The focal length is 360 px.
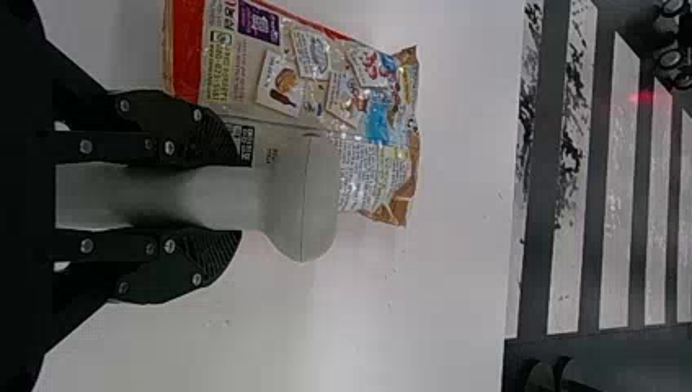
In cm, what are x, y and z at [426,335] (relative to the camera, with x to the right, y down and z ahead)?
(8.4, 15.7, 39.3)

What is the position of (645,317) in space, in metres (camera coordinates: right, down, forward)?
(2.508, 1.052, 2.999)

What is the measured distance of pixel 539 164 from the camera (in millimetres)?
2017

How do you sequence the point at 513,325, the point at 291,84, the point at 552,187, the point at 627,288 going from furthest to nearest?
the point at 627,288, the point at 552,187, the point at 513,325, the point at 291,84

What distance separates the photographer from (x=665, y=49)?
338.8cm

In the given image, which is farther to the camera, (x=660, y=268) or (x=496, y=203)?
(x=660, y=268)

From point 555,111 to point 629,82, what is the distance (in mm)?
1325

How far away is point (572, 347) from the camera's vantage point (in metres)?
2.217

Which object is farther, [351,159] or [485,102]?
[485,102]

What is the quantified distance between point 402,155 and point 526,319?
6.486 ft

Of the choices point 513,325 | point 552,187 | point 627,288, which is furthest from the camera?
point 627,288

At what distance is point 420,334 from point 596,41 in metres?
2.986

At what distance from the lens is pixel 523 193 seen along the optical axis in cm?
191.2

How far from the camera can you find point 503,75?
0.491 meters

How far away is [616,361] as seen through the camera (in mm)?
2613

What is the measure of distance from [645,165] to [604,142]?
34.94 inches

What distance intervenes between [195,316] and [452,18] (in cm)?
42.3

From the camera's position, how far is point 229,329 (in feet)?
0.887

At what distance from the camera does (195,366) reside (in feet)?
0.838

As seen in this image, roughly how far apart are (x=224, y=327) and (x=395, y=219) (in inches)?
6.62

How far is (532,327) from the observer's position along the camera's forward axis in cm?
194.7

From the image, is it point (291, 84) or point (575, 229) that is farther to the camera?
point (575, 229)

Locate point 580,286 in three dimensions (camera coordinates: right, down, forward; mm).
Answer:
(1489, 601, 2290)
